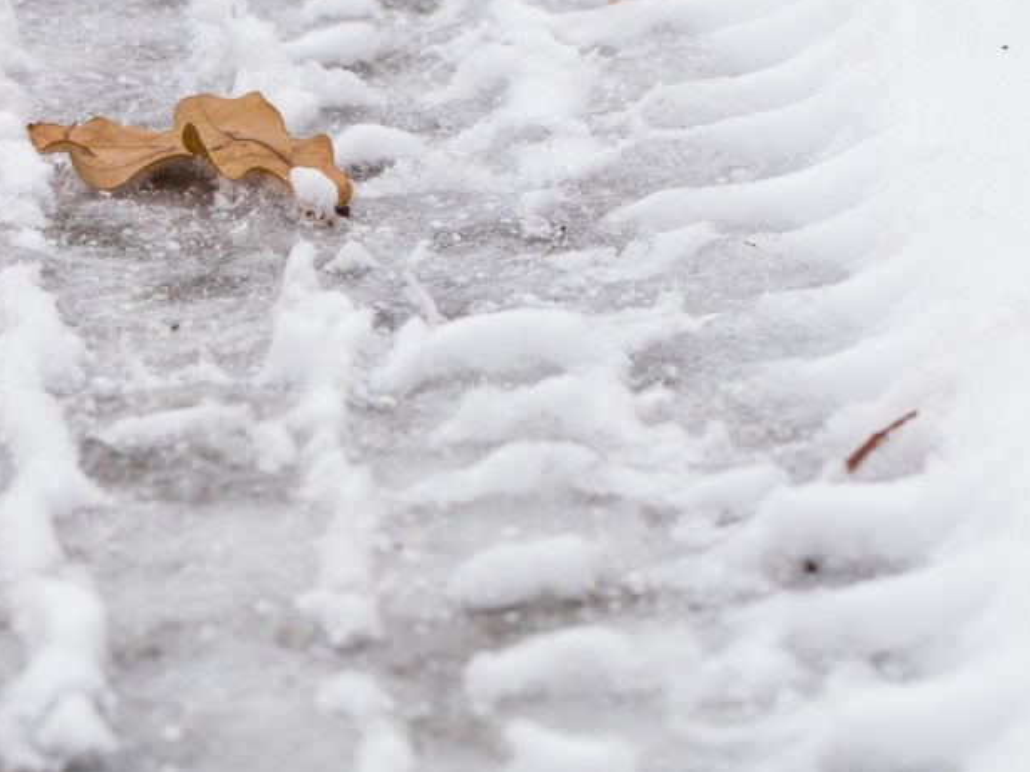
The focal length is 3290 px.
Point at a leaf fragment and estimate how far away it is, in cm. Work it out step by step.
Pixel: (193, 139)
Opposite edges: (32, 139), (330, 148)
Span in pixels = √((330 - 32)² + (148 - 139)²) = 298 px
Actual span ≈ 4.8 cm
Distance = focal length × actual span / span in pixels = 3290 × 4.8 / 298 = 53.0 cm
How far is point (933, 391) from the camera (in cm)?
45.8
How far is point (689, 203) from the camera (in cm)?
51.7
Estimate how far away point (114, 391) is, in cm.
47.6
